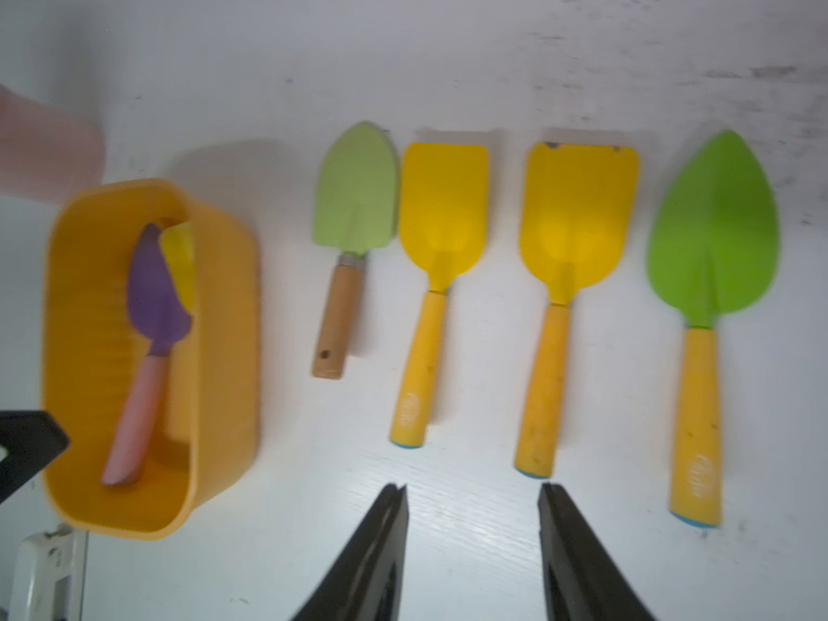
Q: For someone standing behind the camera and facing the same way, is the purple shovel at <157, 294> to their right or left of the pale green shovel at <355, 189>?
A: left
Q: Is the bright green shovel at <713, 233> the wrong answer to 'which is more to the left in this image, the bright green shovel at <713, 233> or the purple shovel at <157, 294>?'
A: yes
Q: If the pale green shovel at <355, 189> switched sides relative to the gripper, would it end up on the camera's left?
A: no
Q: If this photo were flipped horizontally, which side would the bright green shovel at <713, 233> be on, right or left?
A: left
